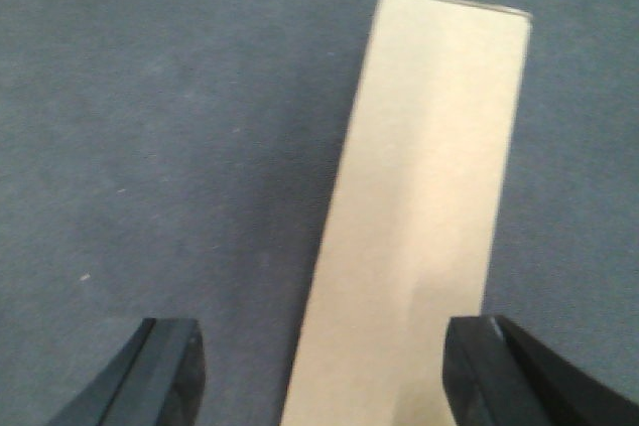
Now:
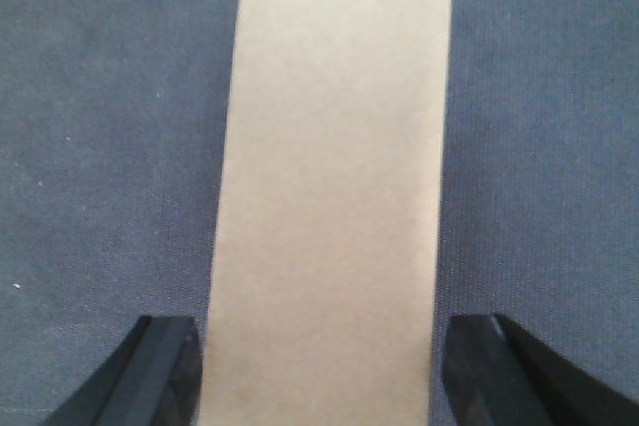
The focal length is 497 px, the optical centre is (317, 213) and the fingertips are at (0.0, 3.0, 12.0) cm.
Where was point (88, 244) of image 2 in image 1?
[155, 248]
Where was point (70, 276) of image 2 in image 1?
[134, 274]
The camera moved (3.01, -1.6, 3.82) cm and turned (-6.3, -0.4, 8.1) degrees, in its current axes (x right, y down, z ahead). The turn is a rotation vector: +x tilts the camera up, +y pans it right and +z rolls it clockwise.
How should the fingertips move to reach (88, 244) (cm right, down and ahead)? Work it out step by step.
In image 1: (155, 248)
Lens distortion: small
Without the rotation = (155, 248) rotated by (6.3, 0.4, -8.1) degrees = (162, 216)
Disparity in x = 162 − 88 = 74 px
Pixels from centre = 162 − 317 = -155 px
Depth = (focal length × move right − pixels from centre × move ahead) ÷ disparity = (497 × 3.01 − (-155) × 3.82) ÷ 74 = (1495.97 − (-592.1)) ÷ 74 = 2088.07 ÷ 74 = 28.2 cm
Right of the camera = (x − centre x) × depth ÷ focal length = (88 − 317) × 28.2 ÷ 497 = -13.0 cm
Down from the camera = (y − centre y) × depth ÷ focal length = (244 − 213) × 28.2 ÷ 497 = 1.8 cm
Offset = (right, down, depth) − fingertips = (-13.0, 1.8, 28.2) − (0.0, 3.0, 12.0) = (-13.0, -1.2, 16.2) cm
Would closing now pinch that exact spot? no
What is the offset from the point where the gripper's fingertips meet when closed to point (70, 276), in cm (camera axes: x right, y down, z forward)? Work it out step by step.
In image 1: (134, 274)
Lens distortion: small
Without the rotation = (134, 274) rotated by (6.3, 0.4, -8.1) degrees = (146, 244)
Disparity in x = 146 − 70 = 76 px
Pixels from centre = 146 − 317 = -171 px
Depth = (focal length × move right − pixels from centre × move ahead) ÷ disparity = (497 × 3.01 − (-171) × 3.82) ÷ 76 = (1495.97 − (-653.22)) ÷ 76 = 2149.19 ÷ 76 = 28.3 cm
Right of the camera ≈ -13.9 cm
Down from the camera ≈ 3.6 cm
Offset = (right, down, depth) − fingertips = (-13.9, 3.6, 28.3) − (0.0, 3.0, 12.0) = (-13.9, 0.6, 16.3) cm
Would closing now pinch that exact spot? no
